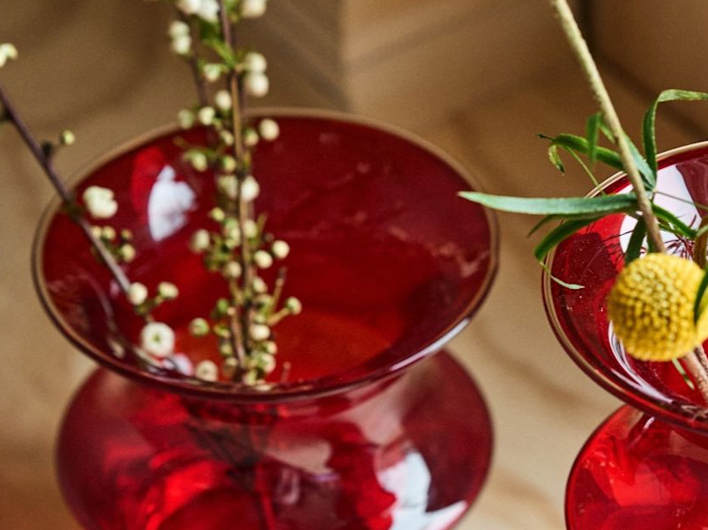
Estimate how far the white berry branch near <211, 22> lies from the red vase rim near <293, 387> in the physical scene. (in cm)
10.7
Depth-wise, which is further back, the red vase rim near <293, 387> or the narrow green leaf near <553, 205>?
red vase rim
Say how far pixel <422, 206> is from the narrow green leaf near <553, 205>. (in cm)
20.4
At what distance from the camera does pixel <372, 304> appear, in cm?
95.9
What is the distance between pixel <673, 460> and pixel <372, 304>, measured point to point, in cm?
16.3
I'm checking: the white berry branch near <211, 22> further than 40 centimetres from the camera?
Yes
How far back from the lens is pixel <422, 206>, in cm?
95.7
